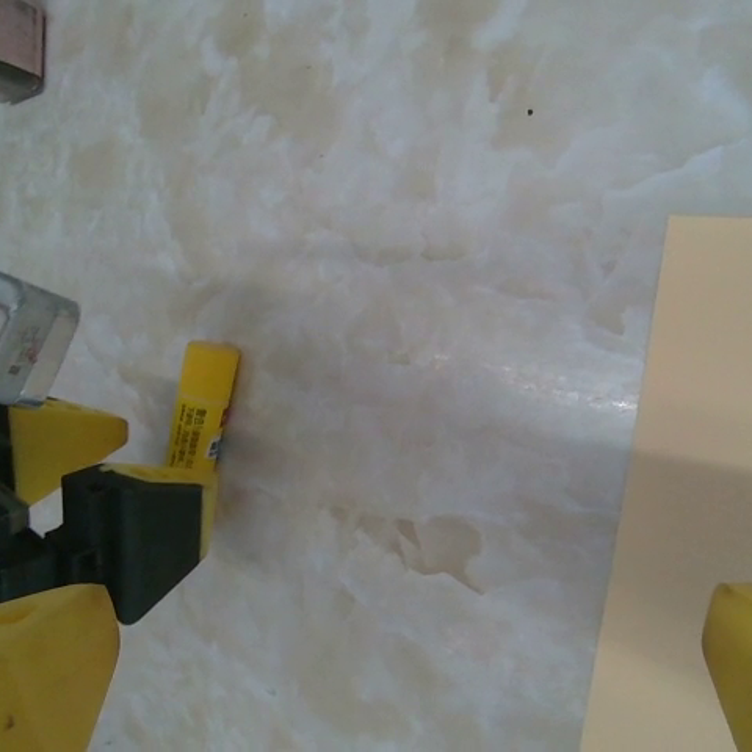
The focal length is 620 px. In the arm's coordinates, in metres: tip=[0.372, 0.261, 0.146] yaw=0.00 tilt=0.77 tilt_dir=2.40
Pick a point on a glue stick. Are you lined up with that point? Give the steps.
Glue stick: at (207, 400)
Going straight down, the gripper lands at: (645, 503)
Error right in the picture ≈ -0.199 m
Error up in the picture ≈ 0.036 m
Picture right, in the arm's axes = (cos(yaw), sin(yaw)) = (cos(0.00), sin(0.00)) = (1.000, 0.000)
Picture up, in the arm's axes = (-sin(yaw), cos(yaw)) = (0.000, 1.000)
Move = error right × picture right + error up × picture up = -0.199 × (1.000, 0.000) + 0.036 × (0.000, 1.000) = (-0.199, 0.036) m
Target = tip + move = (0.372, 0.261) + (-0.199, 0.036) = (0.173, 0.297) m
Length of the move = √((-0.199)² + 0.036²) = 0.202 m
Lined up (within 0.02 m)? 0.202 ≥ 0.02, so no
